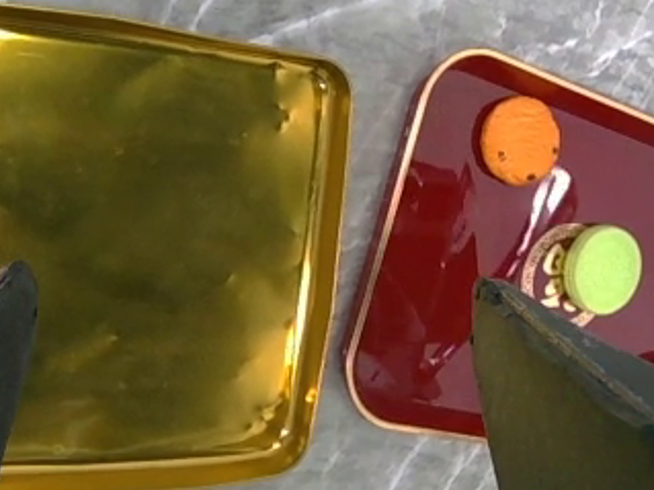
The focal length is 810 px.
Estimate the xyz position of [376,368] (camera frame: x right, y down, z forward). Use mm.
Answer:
(21, 54, 363)

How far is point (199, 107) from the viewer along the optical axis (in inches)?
12.21

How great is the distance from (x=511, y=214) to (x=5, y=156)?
22.7 centimetres

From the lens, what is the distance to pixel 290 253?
1.110 feet

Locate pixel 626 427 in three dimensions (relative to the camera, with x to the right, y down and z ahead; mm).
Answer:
(31, 19, 85)

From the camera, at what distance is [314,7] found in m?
0.326

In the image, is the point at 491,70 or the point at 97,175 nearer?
the point at 97,175

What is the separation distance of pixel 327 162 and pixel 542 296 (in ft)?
0.444

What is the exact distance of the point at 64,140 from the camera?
0.953ft

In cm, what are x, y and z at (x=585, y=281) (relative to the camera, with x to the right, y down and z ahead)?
(12.5, 1.7, 39.8)

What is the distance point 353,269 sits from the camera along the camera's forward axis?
0.352 metres

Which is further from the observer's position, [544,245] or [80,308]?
[544,245]

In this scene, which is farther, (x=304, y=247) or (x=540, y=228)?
(x=540, y=228)

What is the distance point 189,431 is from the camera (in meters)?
0.332

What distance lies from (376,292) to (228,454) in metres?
0.093

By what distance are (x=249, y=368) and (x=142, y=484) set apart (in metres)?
0.063

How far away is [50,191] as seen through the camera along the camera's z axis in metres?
0.292

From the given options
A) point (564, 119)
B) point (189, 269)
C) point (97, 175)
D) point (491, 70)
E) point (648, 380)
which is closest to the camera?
point (648, 380)

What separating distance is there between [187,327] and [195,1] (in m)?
0.129

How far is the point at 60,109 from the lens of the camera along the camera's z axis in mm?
288

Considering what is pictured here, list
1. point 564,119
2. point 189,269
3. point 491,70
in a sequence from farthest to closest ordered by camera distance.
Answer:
point 564,119 > point 491,70 > point 189,269

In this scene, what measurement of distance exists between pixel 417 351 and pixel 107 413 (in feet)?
0.459

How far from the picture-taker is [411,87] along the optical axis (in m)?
0.352
